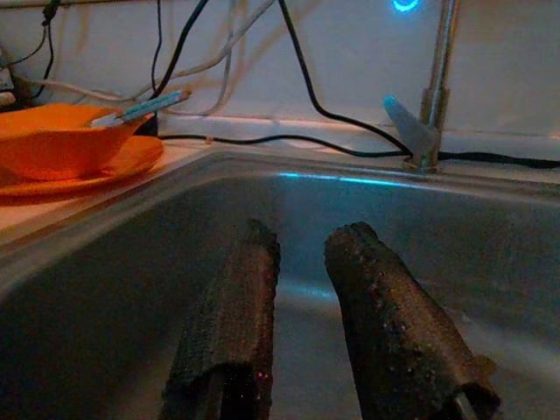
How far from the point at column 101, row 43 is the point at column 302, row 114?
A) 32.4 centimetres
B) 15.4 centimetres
A
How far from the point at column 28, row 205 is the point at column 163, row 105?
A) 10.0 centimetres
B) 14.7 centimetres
B
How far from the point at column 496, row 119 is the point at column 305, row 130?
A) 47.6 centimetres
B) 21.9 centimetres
B
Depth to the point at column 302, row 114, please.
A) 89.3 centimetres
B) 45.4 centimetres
B
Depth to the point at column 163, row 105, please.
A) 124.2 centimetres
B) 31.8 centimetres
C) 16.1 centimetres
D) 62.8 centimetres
B
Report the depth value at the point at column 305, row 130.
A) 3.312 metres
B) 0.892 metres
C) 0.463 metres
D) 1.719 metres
C
